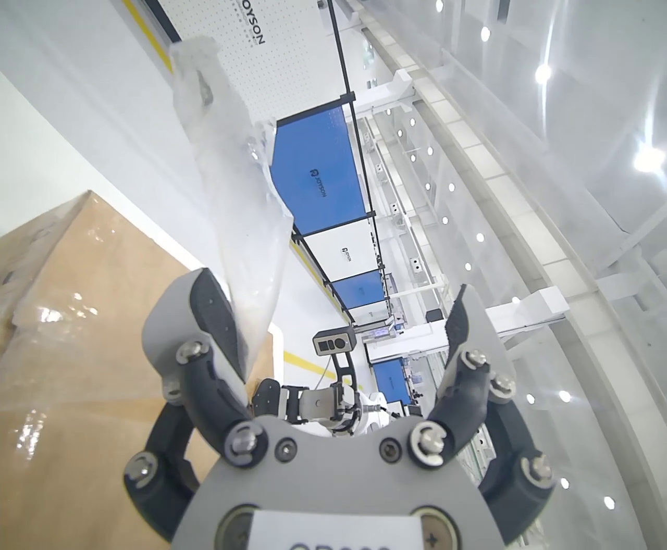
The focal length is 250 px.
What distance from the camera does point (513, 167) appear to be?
15.832 feet

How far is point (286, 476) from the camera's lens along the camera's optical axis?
5.5 centimetres

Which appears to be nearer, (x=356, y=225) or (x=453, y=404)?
(x=453, y=404)

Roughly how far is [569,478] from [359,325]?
5.00 meters

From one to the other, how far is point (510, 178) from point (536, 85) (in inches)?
64.71

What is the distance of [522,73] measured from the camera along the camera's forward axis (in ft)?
12.87

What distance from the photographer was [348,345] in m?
0.40

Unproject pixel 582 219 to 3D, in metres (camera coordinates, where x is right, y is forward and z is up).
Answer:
(3.952, 3.791, 0.916)

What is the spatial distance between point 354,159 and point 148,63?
176.5 centimetres

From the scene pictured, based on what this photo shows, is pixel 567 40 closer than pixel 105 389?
No

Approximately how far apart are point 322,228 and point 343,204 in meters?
0.47

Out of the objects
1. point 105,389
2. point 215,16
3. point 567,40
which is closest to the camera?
point 105,389

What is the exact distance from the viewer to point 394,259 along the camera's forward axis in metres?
6.82

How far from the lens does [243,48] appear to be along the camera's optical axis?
165.0 centimetres

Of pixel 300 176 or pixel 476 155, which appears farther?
pixel 476 155

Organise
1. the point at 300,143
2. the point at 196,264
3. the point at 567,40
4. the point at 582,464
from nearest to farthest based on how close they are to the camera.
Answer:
the point at 196,264
the point at 300,143
the point at 567,40
the point at 582,464

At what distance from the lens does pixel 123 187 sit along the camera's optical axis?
108.3cm

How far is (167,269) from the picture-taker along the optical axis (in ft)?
0.78

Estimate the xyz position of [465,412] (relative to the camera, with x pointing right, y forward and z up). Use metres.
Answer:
(0.036, 0.068, -0.038)

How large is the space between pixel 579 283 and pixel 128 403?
5.84 metres

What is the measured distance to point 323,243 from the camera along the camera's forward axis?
3611 mm

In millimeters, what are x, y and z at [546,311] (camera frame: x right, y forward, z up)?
(3622, 4190, -626)

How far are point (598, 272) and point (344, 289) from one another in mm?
4214
